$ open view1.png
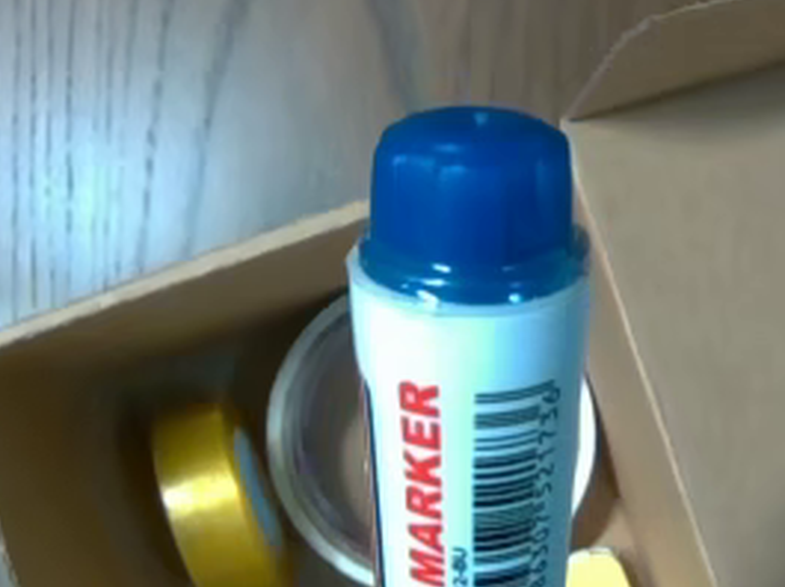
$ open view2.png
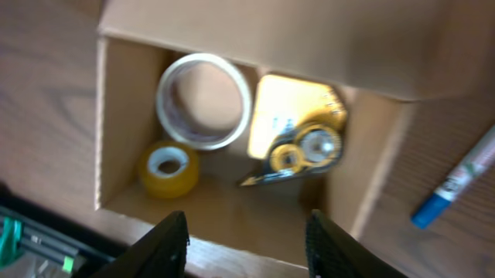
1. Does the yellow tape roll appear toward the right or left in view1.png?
Left
